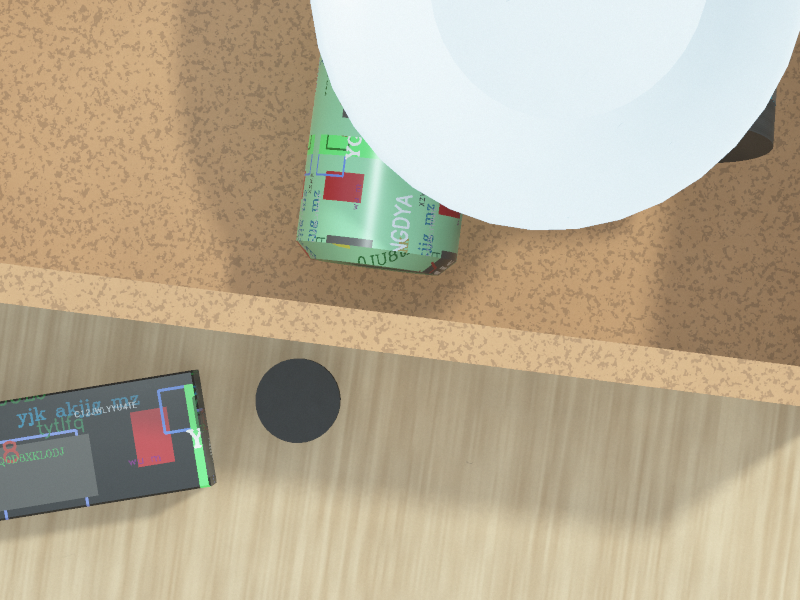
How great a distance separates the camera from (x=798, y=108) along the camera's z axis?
1.139 m

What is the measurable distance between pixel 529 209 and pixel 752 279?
0.143m

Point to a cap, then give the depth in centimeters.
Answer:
(297, 400), 112.1 centimeters

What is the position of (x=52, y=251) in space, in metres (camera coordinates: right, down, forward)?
(-0.136, -0.019, 1.138)

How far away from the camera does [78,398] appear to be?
110.5 cm

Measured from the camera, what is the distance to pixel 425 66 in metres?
1.059

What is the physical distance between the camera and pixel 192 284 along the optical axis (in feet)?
3.733

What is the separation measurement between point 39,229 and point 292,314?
0.524 feet

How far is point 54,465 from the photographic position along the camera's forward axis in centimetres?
110.4

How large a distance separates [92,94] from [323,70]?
3.97 inches

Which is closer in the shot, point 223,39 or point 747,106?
point 747,106

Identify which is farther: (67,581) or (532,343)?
(67,581)

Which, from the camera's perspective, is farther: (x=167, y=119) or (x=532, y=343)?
(x=167, y=119)

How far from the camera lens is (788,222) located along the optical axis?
3.735 ft

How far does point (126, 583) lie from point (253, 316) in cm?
16.7

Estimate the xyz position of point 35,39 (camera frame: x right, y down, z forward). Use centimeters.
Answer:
(-14.2, -10.2, 113.9)

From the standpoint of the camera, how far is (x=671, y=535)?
3.737ft

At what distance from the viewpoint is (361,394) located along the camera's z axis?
1.140 meters
